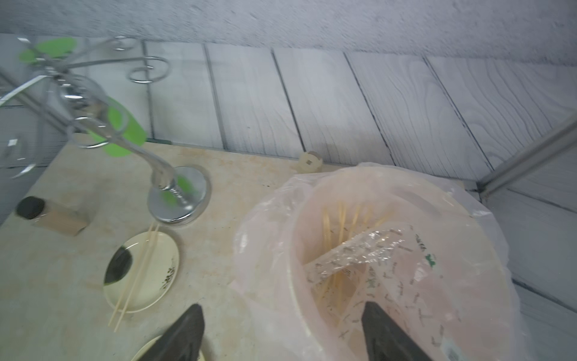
Which object has the greater depth, point (404, 18) or point (403, 201)?
point (404, 18)

How far is point (221, 70) located from point (403, 201) (inches)? Digits only.
15.2

Does point (221, 70) appear closer to the camera than point (501, 73) in this picture?
Nope

Which is the far one, point (379, 217) or point (325, 331)?
point (379, 217)

What is the distance between the camera and point (505, 94) (inches)? Digits only.
12.4

